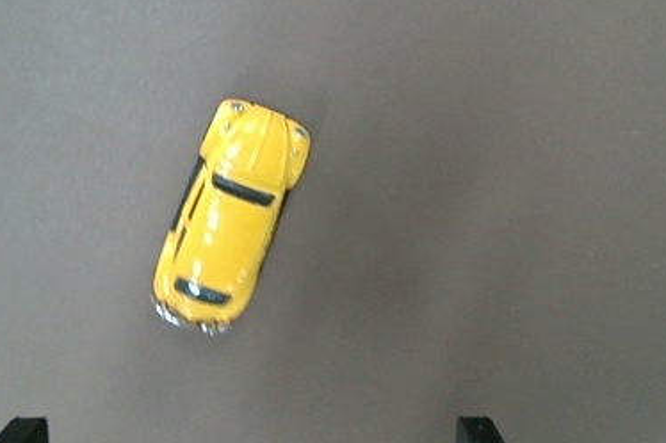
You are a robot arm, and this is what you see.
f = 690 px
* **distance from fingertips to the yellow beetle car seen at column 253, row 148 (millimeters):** 164
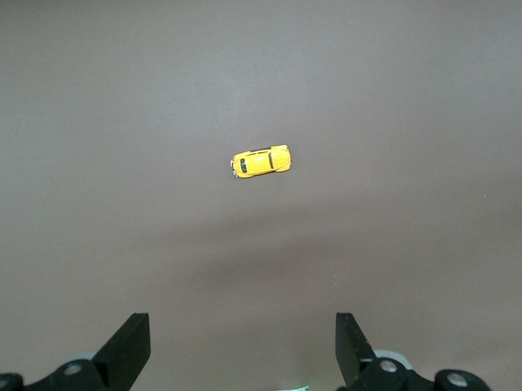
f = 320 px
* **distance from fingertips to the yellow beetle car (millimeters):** 419
